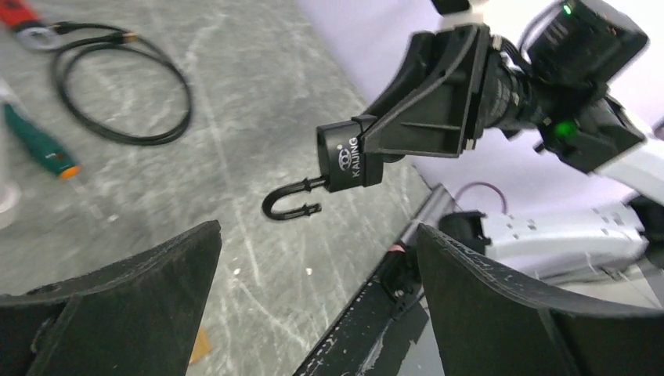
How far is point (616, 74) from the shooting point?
0.905ft

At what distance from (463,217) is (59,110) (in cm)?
53.7

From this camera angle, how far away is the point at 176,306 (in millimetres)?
107

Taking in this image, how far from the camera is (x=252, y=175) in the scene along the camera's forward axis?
1.566ft

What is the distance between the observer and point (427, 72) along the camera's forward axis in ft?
0.97

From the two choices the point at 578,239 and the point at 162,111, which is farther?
the point at 578,239

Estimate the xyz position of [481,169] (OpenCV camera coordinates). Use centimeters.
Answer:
(34.5, -4.7, 77.2)

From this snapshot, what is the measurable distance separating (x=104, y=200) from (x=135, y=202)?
0.094 ft

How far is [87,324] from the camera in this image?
68 mm

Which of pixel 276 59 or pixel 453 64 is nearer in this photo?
pixel 453 64

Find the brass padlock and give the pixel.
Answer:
(199,345)

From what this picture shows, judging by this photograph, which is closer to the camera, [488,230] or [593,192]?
[488,230]

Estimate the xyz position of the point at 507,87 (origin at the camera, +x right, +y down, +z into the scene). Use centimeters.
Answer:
(15.1, -8.8, 28.6)

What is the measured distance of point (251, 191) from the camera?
465mm

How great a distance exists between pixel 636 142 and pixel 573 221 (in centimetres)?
19.5

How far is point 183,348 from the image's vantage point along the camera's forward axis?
0.11 meters

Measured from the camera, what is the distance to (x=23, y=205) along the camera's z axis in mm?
299

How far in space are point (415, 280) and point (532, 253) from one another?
18.6cm
